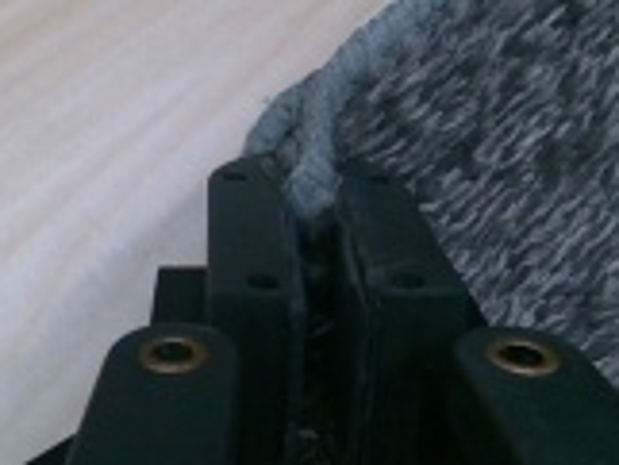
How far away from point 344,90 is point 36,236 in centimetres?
10.0

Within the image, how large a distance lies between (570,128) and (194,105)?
10.1 centimetres

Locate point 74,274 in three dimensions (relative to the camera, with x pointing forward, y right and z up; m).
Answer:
(0.173, -0.050, -0.009)

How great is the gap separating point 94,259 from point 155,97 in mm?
44

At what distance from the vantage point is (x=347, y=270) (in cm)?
8.5

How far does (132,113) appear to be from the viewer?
0.192m

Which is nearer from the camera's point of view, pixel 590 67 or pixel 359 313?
pixel 359 313

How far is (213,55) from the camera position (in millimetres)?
202

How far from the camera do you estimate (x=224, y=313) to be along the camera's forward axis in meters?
0.080

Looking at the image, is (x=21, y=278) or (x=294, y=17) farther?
(x=294, y=17)

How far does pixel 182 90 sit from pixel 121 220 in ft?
0.123

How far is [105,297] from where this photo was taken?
0.562 ft

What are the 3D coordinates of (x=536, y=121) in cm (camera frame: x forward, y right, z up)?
(11.4, 3.0, 1.5)

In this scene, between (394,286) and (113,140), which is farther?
(113,140)

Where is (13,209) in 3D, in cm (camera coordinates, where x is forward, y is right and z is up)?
(17.7, -6.5, 0.5)

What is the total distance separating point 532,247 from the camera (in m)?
0.119

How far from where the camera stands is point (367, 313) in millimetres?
78

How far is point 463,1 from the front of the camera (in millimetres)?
107

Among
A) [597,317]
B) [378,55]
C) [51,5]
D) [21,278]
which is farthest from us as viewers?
[51,5]

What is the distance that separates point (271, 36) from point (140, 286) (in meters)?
0.073

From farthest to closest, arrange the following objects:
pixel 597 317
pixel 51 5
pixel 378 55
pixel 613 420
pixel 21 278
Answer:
pixel 51 5 → pixel 21 278 → pixel 597 317 → pixel 378 55 → pixel 613 420

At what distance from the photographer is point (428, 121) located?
0.345 ft

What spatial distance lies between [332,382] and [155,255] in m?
0.092
